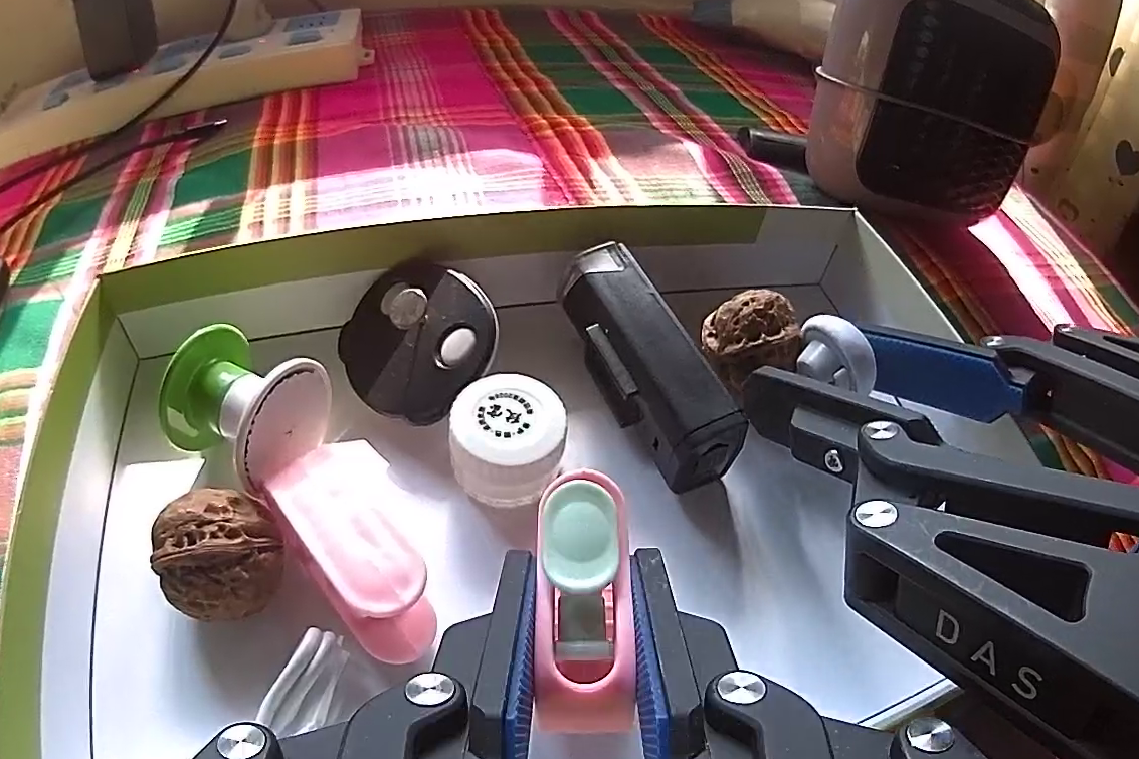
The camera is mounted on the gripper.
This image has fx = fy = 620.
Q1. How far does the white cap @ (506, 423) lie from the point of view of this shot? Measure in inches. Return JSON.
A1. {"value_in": 5.4}

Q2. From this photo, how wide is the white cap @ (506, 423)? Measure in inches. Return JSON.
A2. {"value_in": 1.0}

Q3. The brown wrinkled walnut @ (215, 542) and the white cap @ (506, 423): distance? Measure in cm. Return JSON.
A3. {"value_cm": 6.7}

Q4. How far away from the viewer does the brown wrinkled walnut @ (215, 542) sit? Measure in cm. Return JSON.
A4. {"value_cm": 10.4}

